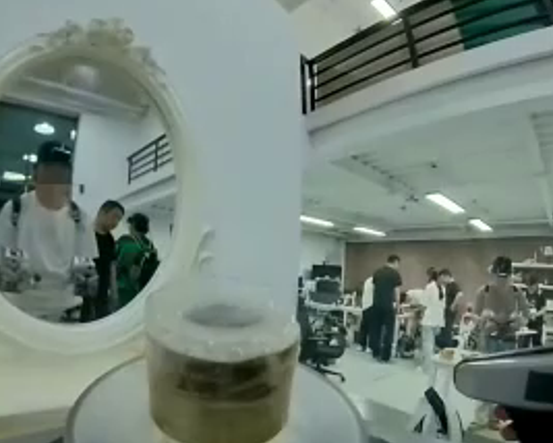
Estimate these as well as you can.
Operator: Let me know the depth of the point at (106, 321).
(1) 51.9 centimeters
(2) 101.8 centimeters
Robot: 1
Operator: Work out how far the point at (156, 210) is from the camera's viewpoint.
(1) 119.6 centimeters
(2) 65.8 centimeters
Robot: 2
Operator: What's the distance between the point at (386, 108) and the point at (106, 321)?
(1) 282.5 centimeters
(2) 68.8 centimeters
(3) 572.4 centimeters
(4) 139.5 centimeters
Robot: 1
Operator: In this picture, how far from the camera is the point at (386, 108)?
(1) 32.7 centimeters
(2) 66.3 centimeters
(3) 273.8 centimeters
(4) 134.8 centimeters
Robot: 3
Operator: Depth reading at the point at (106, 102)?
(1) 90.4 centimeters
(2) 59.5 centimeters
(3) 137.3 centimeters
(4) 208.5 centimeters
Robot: 2
